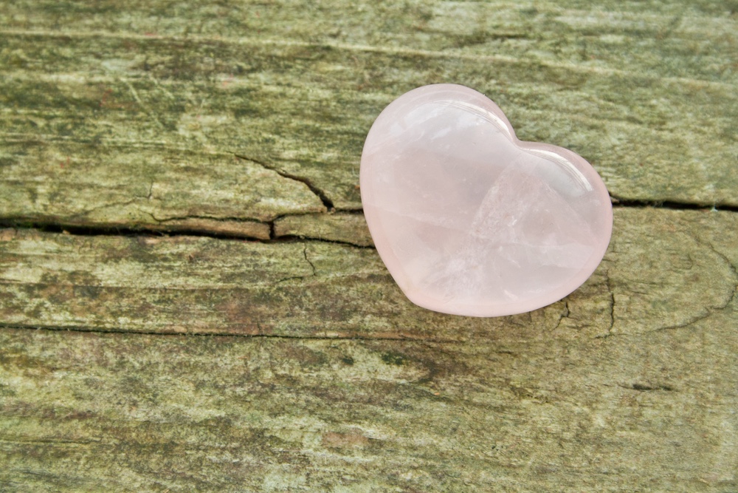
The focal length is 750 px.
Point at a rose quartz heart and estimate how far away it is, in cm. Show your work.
Location: (477, 206)
Edges: (367, 137), (588, 275)
Size in the image = sqrt((588 - 367)^2 + (275 - 137)^2) = 261 px
Actual size: about 4.1 cm
Depth = focal length * actual size / size in the image = 750 * 4.1 / 261 = 11.8 cm
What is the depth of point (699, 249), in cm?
13.0
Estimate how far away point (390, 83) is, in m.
0.133
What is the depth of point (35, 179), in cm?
13.3
